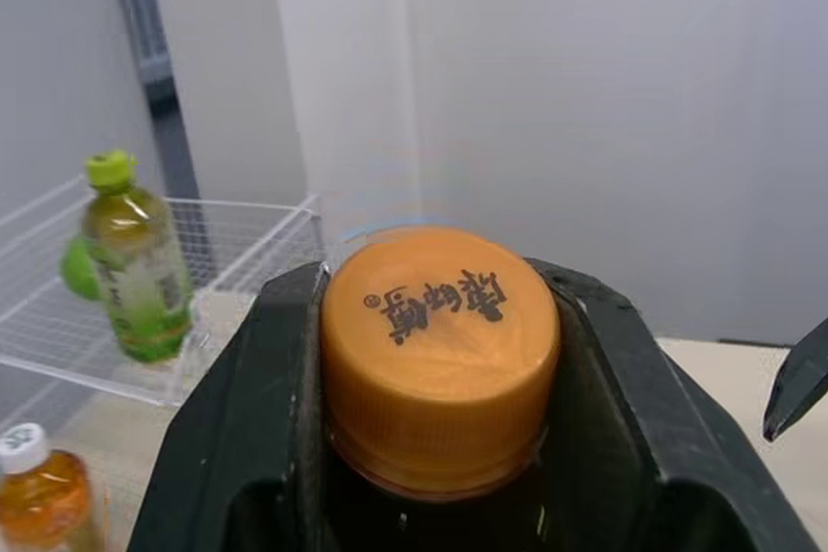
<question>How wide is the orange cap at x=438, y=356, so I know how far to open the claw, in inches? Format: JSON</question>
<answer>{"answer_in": 1.1}</answer>
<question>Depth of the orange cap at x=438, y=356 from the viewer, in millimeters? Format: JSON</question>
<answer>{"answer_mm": 73}</answer>
